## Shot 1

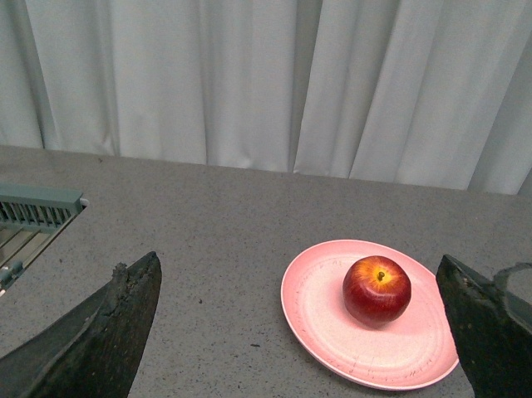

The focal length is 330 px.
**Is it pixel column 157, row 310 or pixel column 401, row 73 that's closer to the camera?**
In the depth comparison of pixel column 157, row 310 and pixel column 401, row 73, the closer one is pixel column 157, row 310.

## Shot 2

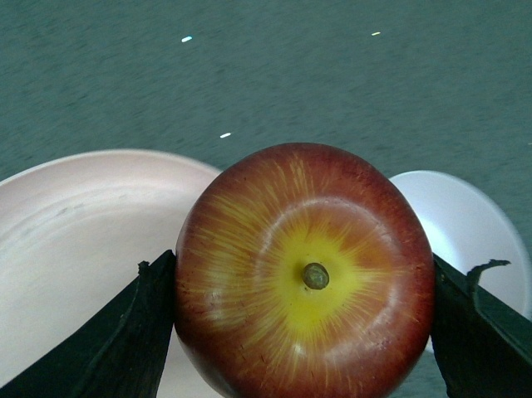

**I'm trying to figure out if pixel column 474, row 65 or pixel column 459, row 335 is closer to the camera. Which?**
From the camera's viewpoint, the closer of pixel column 474, row 65 and pixel column 459, row 335 is pixel column 459, row 335.

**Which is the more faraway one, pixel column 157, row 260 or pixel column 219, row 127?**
Of pixel column 157, row 260 and pixel column 219, row 127, the one farther from the camera is pixel column 219, row 127.

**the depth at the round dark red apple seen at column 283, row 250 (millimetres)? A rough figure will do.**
The estimated depth of the round dark red apple seen at column 283, row 250 from the camera is 82 mm.

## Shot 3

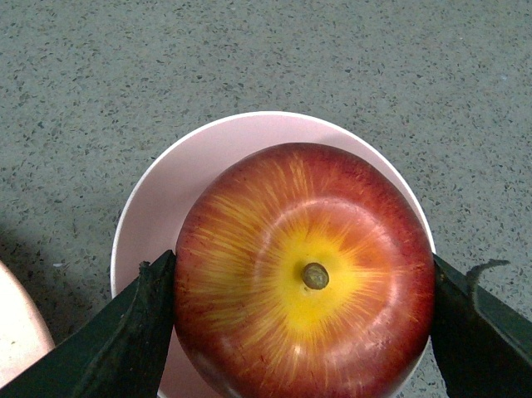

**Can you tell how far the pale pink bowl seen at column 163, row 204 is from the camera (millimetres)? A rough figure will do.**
Relative to the camera, the pale pink bowl seen at column 163, row 204 sits at a depth of 128 mm.

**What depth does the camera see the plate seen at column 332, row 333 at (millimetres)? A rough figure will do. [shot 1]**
In camera coordinates, the plate seen at column 332, row 333 has a depth of 402 mm.

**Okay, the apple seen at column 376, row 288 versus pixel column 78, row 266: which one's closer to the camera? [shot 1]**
The nearer to the camera, of the apple seen at column 376, row 288 and pixel column 78, row 266, is the apple seen at column 376, row 288.

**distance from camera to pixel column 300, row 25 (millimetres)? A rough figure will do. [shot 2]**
Pixel column 300, row 25 has a depth from the camera of 333 mm.

